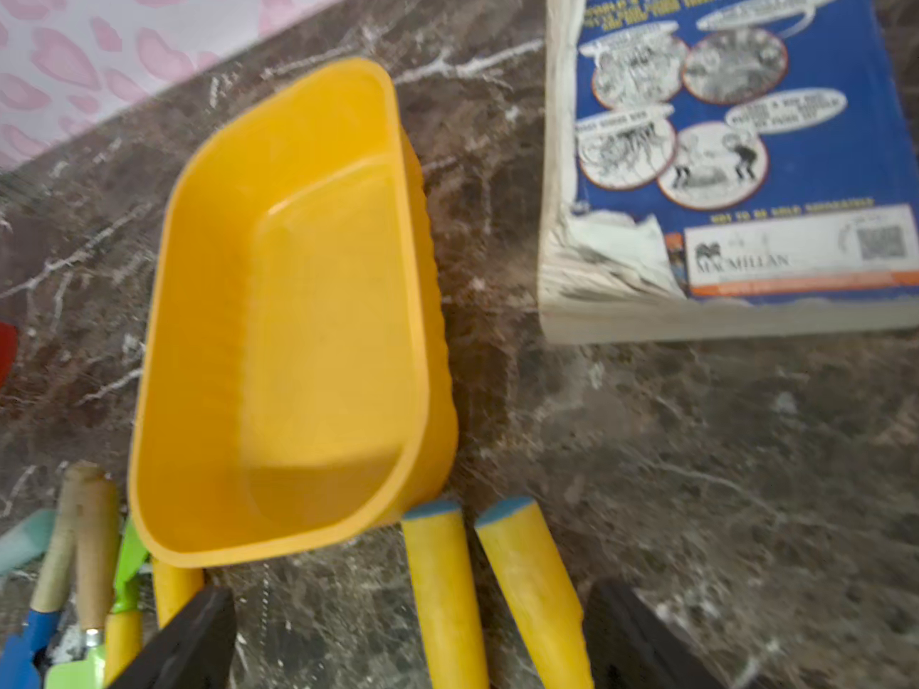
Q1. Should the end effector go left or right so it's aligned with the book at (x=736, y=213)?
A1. The lateral correction needed for the book at (x=736, y=213) is to the right.

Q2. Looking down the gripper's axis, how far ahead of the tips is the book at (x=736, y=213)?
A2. Looking down the gripper's axis, the fingertips are behind the book at (x=736, y=213) by 4.9 inches.

